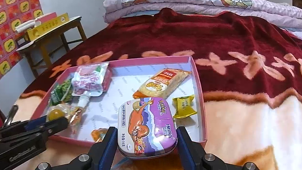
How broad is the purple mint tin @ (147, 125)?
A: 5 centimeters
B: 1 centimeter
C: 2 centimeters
A
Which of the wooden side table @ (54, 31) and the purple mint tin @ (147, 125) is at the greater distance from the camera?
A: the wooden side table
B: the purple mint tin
A
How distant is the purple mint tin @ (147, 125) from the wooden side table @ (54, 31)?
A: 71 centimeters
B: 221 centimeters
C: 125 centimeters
C
